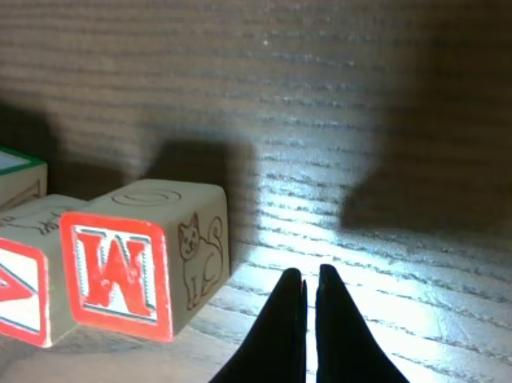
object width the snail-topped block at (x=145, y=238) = 4.1 cm.
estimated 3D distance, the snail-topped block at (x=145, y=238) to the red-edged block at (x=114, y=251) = 1.0 cm.
